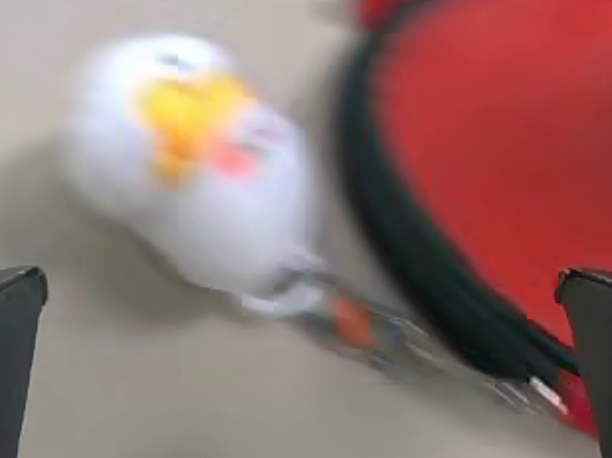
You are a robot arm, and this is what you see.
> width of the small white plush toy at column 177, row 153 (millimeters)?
Approximately 42 millimeters
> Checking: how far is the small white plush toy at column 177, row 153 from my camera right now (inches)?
Approximately 6.7 inches
